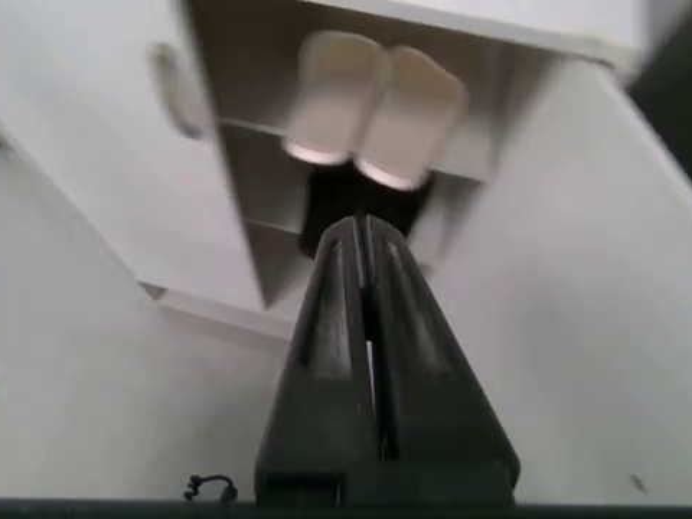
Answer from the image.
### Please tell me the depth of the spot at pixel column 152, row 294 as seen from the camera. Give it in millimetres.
1032 mm

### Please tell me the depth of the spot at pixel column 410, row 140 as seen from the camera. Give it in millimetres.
494 mm

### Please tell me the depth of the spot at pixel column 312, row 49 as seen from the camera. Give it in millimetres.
529 mm

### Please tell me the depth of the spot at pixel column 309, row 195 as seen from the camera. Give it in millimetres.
735 mm

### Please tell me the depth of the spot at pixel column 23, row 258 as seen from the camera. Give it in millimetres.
1071 mm

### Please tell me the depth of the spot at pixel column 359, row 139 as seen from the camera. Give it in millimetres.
501 mm

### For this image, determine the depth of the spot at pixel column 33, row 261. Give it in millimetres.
1067 mm

